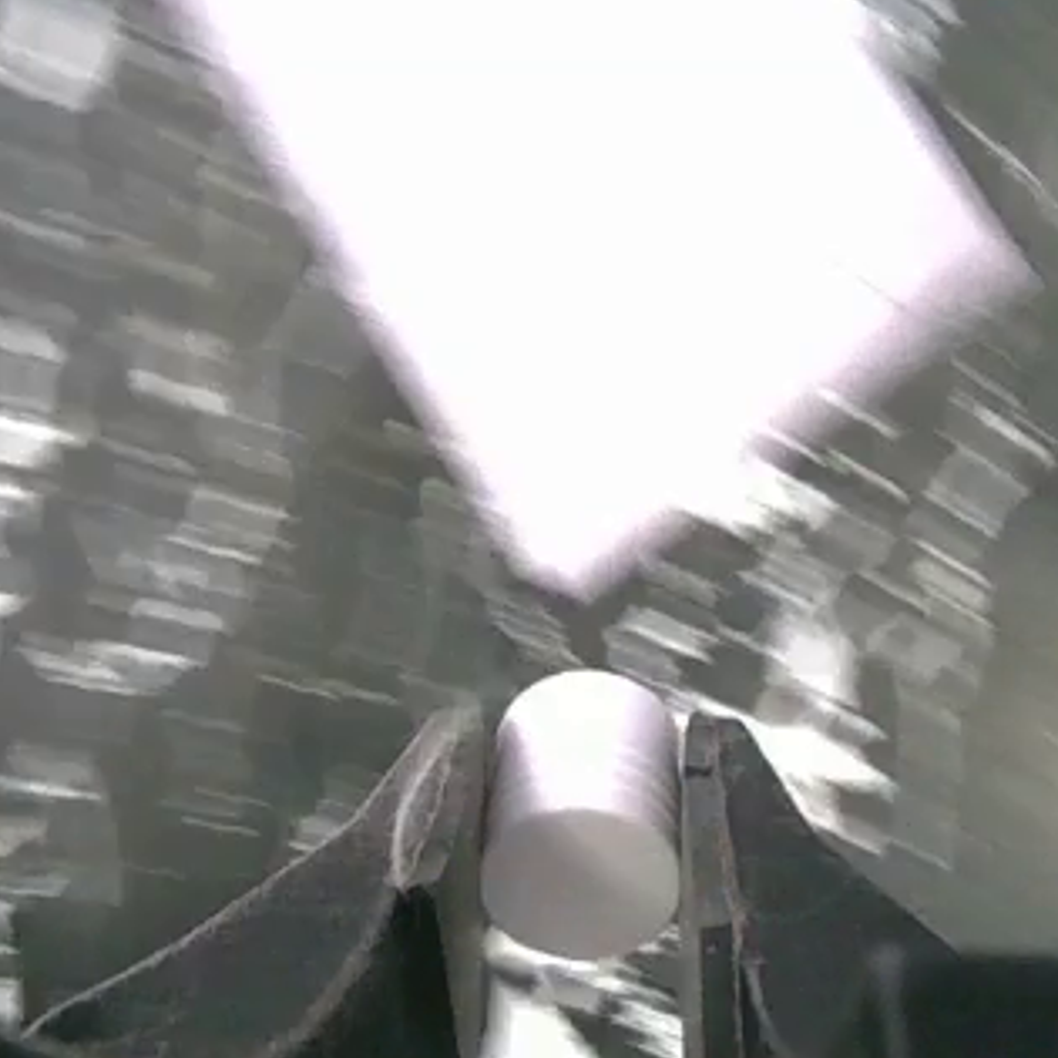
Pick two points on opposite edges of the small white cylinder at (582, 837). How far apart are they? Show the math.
Real size ≈ 2.9 cm
Edge pixels: (576, 958), (591, 673)
Size in pixels = √((591 - 576)² + (958 - 673)²) = 285 px
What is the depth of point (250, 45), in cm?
30.7
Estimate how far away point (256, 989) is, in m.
0.08
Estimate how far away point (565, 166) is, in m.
0.28
